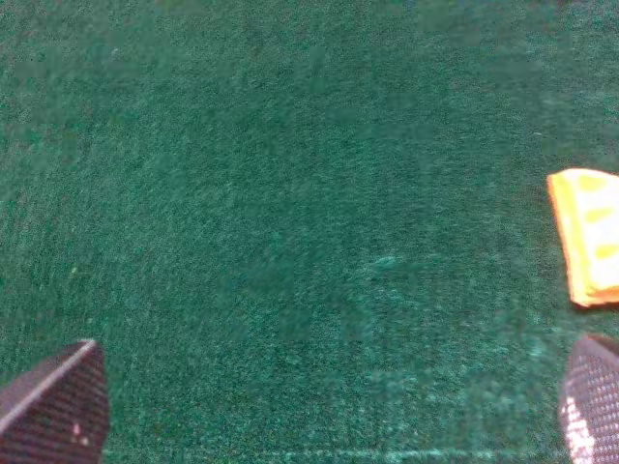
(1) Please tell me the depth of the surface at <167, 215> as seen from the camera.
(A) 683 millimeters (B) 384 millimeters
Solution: B
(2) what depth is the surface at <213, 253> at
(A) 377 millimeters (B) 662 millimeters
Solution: A
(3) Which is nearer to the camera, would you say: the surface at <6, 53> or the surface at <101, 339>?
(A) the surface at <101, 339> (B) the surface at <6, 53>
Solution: A
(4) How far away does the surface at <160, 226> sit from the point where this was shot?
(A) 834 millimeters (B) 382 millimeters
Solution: B
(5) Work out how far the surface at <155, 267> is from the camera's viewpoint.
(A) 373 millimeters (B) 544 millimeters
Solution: A
